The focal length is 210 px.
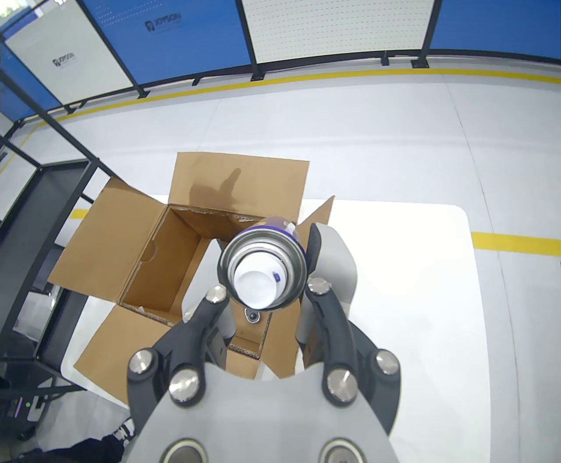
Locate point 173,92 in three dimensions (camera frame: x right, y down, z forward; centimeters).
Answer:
(-113.3, -160.6, 225.3)

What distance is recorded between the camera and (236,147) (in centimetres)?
164.7

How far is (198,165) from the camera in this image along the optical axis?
44.8cm

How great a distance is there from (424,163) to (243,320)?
145.6 centimetres

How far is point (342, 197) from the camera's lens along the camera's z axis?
1.267 meters

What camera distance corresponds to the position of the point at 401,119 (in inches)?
58.40

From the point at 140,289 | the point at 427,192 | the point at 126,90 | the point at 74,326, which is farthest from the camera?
the point at 126,90

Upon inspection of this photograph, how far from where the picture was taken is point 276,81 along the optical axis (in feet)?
6.484

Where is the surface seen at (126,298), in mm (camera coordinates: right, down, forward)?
(-290, 123, 407)

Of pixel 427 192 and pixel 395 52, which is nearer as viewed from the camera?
pixel 427 192

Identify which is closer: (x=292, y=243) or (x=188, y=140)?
(x=292, y=243)

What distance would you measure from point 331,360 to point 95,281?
1.554ft

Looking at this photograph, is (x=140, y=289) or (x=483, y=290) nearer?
(x=140, y=289)

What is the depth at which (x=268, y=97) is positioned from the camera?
1.876 metres

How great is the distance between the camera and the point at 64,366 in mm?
534

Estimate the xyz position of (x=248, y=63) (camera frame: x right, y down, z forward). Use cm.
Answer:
(-26.4, -172.3, 199.2)

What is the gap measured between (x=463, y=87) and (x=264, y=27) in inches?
68.97

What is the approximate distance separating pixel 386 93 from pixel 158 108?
7.363 feet

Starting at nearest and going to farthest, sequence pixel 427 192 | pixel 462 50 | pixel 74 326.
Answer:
1. pixel 74 326
2. pixel 427 192
3. pixel 462 50

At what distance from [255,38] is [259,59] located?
18.0cm

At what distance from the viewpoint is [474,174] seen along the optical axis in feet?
3.925

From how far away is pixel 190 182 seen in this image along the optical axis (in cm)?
44.9

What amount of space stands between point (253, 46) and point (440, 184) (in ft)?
6.630
